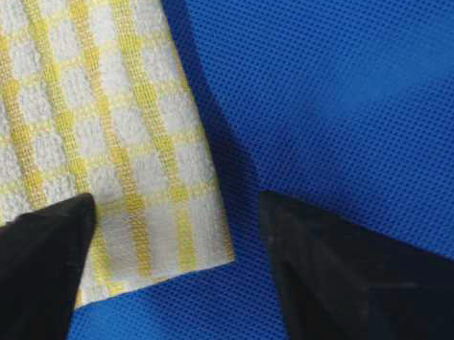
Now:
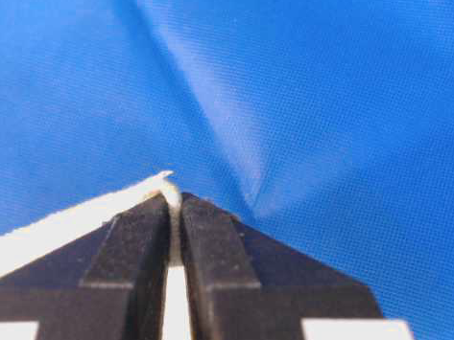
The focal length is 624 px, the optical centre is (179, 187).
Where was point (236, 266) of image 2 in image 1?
on the gripper
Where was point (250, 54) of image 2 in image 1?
out of view
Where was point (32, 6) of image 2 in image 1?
out of view
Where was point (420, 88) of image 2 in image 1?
out of view
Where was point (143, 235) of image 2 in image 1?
on the gripper
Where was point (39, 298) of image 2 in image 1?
on the gripper
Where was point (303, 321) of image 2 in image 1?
moved
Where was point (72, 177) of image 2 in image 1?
out of view
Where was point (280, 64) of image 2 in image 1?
out of view
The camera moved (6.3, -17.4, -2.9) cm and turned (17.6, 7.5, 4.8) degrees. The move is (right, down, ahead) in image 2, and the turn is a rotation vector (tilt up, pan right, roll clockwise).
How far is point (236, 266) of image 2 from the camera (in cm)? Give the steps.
Match in image 1: it moves with the camera, so can't triangulate
Depth by eye ≈ 9.6 cm
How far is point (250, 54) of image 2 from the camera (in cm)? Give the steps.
Match in image 1: out of view, so can't triangulate
Depth by eye ≈ 27.0 cm
